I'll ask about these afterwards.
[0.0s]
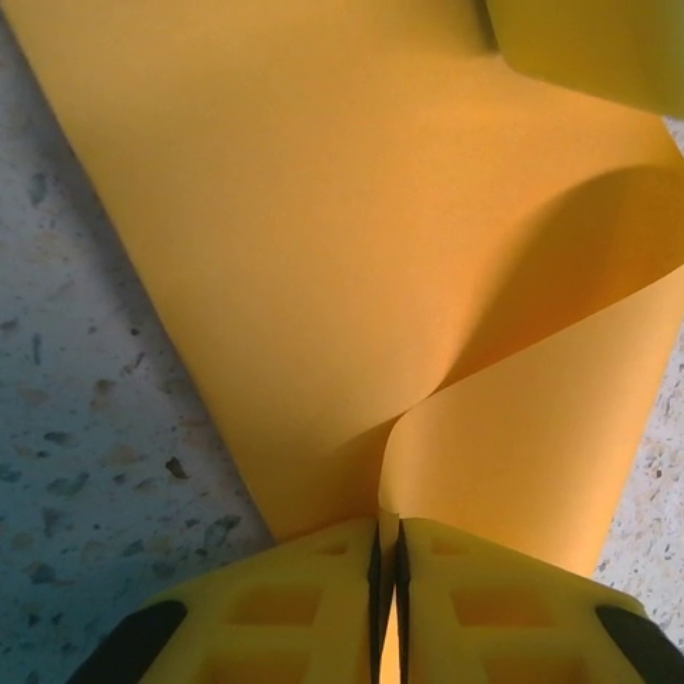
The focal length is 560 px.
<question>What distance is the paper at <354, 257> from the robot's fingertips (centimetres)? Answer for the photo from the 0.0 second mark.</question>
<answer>4.8 cm</answer>
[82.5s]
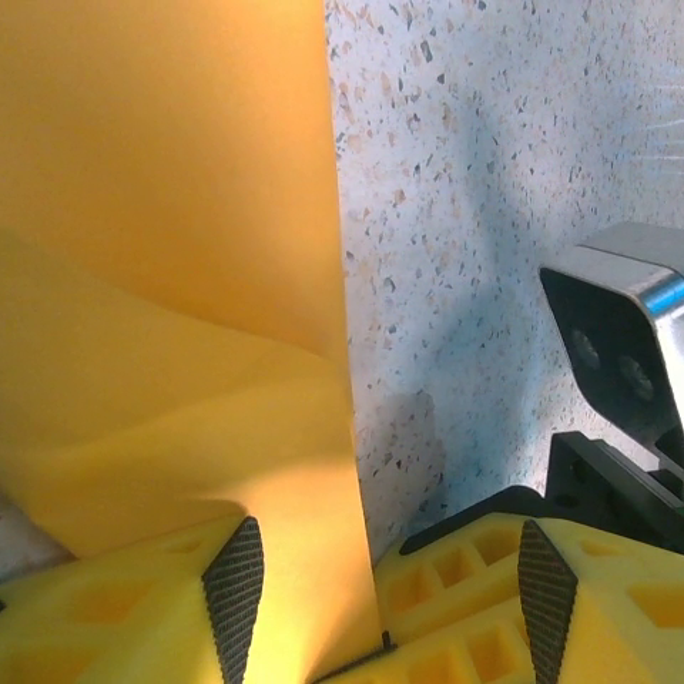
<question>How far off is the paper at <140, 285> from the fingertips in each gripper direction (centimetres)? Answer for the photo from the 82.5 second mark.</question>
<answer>left by 3.4 cm / up by 4.5 cm / forward by 0.3 cm</answer>
